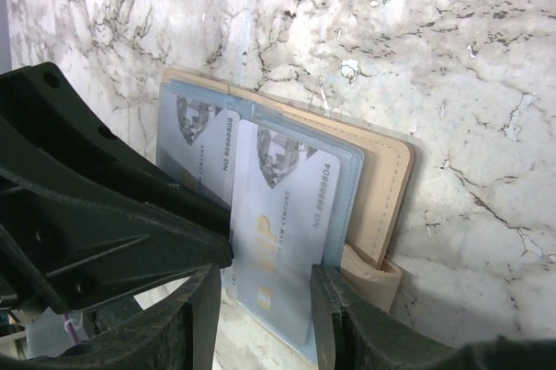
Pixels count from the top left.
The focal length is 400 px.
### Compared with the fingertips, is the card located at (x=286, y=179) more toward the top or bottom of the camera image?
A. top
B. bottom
A

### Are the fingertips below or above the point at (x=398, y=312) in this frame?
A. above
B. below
A

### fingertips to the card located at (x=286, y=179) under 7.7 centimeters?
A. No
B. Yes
B

